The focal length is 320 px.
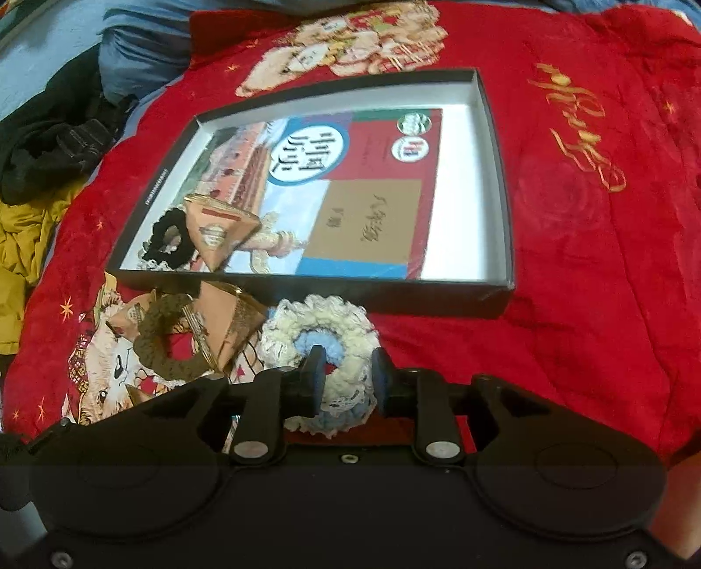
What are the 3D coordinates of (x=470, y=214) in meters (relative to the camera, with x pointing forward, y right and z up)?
(0.205, 0.082, 0.040)

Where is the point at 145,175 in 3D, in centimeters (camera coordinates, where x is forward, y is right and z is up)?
(35.0, -26.3, 12.9)

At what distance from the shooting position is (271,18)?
46.6 centimetres

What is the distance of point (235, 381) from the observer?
19.2cm

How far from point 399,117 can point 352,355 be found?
0.740 feet

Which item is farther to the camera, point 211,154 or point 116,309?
point 211,154

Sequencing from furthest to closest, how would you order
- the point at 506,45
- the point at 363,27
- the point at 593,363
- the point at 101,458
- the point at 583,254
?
1. the point at 363,27
2. the point at 506,45
3. the point at 583,254
4. the point at 593,363
5. the point at 101,458

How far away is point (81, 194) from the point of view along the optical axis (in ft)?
1.238

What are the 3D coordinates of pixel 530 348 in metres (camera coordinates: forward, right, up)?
(0.160, 0.102, -0.041)

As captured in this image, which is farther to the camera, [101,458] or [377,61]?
[377,61]

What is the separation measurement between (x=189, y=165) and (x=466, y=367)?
1.122ft

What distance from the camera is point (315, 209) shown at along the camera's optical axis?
24.2 cm

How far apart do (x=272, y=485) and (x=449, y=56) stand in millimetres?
423

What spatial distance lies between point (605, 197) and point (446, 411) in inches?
8.76

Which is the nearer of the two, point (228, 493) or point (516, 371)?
point (228, 493)

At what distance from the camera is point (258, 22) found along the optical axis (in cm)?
46.7

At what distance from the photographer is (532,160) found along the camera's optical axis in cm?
21.2

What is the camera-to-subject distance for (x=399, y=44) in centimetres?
35.1

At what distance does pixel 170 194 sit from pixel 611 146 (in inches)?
17.20

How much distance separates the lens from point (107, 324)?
0.646ft

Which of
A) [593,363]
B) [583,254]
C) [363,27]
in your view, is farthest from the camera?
[363,27]

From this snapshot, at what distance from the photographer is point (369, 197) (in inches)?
9.16

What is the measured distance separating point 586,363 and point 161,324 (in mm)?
286
